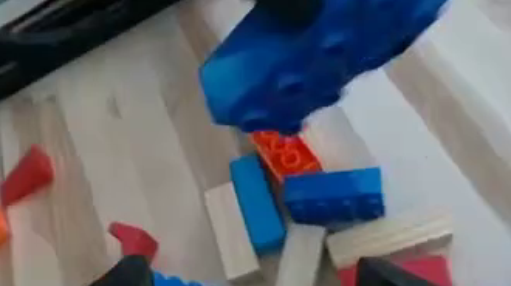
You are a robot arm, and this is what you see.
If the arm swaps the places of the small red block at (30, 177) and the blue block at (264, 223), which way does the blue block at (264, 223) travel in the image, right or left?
left

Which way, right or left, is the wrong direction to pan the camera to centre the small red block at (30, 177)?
right

